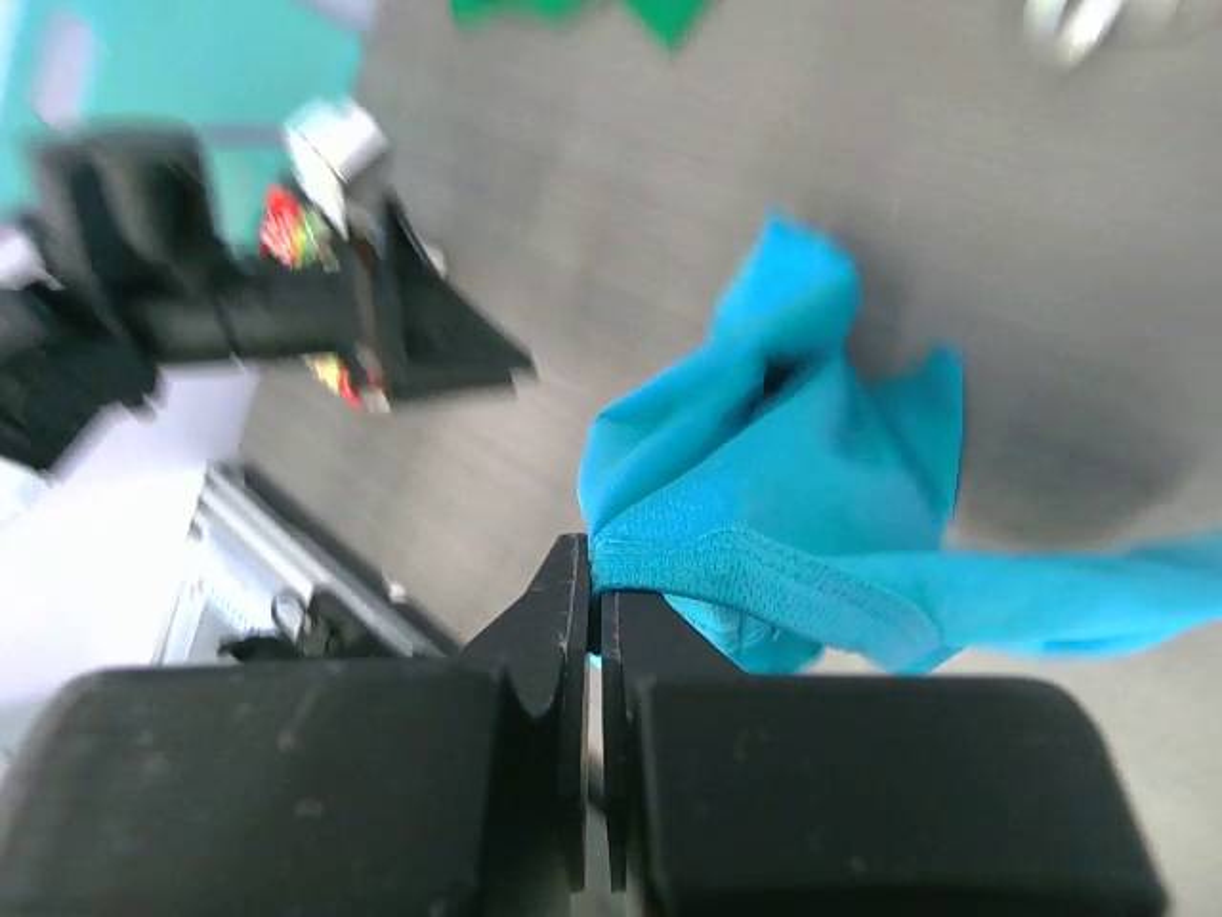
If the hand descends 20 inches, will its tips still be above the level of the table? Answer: no
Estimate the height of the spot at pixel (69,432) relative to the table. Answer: ~12.3 inches
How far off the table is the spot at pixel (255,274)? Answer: ~9.5 inches
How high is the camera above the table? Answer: ~19.1 inches
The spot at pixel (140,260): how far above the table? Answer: ~11.5 inches
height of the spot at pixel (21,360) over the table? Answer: ~13.2 inches
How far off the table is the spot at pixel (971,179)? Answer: ~0.0 inches
